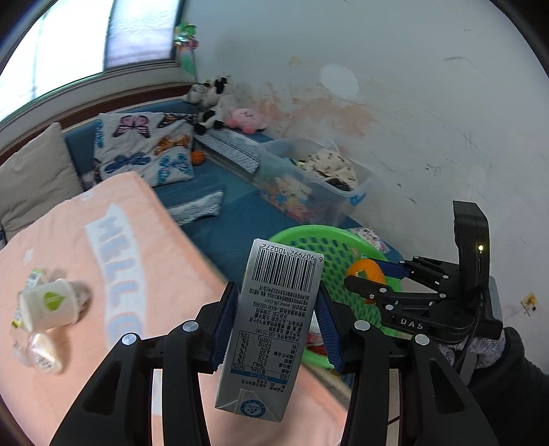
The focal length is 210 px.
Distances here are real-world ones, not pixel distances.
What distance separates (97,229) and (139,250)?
127mm

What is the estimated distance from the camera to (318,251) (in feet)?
1.452

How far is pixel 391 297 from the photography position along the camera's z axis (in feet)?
0.533

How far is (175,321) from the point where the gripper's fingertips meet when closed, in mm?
180

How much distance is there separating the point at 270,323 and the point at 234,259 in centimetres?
60.4

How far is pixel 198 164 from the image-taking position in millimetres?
1118

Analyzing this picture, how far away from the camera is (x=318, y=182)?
26.54 inches

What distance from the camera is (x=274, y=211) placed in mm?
914

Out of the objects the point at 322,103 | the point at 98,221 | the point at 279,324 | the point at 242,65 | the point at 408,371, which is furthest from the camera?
the point at 242,65

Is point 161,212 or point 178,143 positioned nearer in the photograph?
point 161,212

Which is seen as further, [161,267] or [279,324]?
[161,267]

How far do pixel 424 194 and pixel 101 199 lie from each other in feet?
3.536

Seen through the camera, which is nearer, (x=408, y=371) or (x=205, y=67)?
(x=408, y=371)

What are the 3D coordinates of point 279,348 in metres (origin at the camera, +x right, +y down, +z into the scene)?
(0.003, 0.061, 0.101)

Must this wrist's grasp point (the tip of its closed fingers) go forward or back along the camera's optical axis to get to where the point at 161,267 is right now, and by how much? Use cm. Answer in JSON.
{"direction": "forward", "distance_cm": 15.6}

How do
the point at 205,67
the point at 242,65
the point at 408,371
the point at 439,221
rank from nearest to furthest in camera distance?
the point at 408,371
the point at 439,221
the point at 242,65
the point at 205,67

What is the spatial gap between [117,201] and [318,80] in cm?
93.1

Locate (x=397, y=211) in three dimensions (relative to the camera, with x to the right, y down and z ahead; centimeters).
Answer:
(54.7, -9.9, 81.8)

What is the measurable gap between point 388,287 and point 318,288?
0.360 ft

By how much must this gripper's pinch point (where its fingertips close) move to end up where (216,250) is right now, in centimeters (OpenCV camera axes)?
(-19.7, 2.4, 57.6)

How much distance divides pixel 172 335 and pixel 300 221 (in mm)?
805

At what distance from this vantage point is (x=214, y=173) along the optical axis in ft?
3.537

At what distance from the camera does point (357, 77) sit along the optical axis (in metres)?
0.654

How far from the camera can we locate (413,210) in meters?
0.764

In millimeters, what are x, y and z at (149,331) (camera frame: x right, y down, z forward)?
(-158, 126, 215)

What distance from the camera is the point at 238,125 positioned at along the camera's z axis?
41.34 inches

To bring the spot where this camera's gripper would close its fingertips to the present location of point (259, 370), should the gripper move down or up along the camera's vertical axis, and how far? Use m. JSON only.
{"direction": "down", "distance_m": 0.039}
